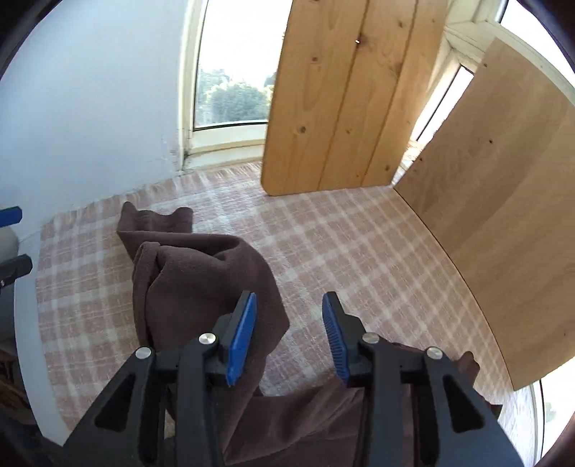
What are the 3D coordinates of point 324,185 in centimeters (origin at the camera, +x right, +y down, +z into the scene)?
(5.3, -7.3, 31.6)

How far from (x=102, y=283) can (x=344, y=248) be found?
0.311 m

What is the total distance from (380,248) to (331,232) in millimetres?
81

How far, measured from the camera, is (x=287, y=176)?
0.269 meters

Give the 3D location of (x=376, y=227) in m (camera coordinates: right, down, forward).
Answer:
(0.142, -0.013, 0.337)

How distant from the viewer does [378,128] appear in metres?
0.280

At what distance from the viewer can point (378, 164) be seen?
0.339 m

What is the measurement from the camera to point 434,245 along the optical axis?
1.136ft

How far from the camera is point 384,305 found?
0.843ft

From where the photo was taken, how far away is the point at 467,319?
277 mm

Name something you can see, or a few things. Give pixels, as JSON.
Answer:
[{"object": "brown garment", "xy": [200, 280]}, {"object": "window", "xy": [230, 72]}]

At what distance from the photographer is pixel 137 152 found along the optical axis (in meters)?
0.198

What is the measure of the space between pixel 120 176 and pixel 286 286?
0.796 feet

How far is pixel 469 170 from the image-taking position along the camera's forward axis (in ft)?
0.856

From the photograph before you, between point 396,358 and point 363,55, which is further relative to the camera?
point 363,55

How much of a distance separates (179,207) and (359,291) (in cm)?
25.7

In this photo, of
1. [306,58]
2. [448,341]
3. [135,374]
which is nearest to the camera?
[135,374]

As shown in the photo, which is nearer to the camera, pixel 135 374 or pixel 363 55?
pixel 135 374
